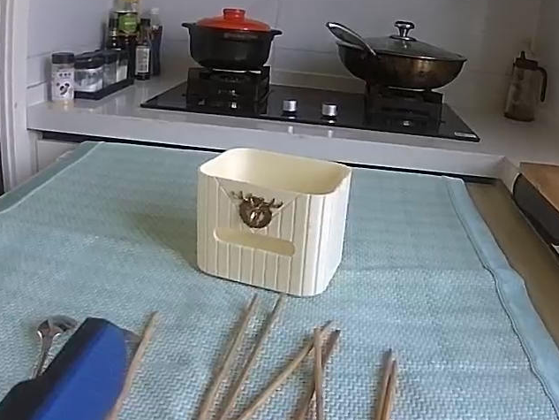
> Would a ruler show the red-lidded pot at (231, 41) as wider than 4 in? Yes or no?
Yes
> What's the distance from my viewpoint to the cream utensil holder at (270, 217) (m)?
0.588 m.
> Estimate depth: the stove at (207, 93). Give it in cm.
That's 129.1 cm.
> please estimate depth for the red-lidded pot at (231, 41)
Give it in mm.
I'd say 1266 mm.
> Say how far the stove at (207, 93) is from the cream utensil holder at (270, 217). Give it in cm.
Around 78.2 cm, point to point.
